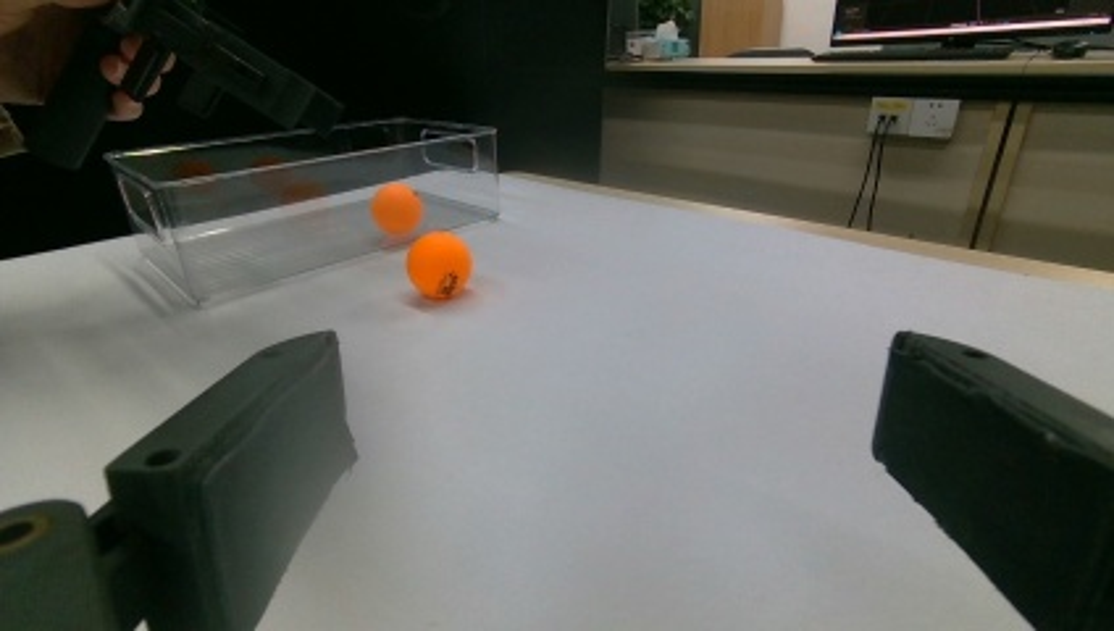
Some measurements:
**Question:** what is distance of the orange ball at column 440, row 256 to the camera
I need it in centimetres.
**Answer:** about 33.7 cm

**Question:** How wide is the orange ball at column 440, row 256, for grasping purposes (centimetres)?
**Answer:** about 3.7 cm

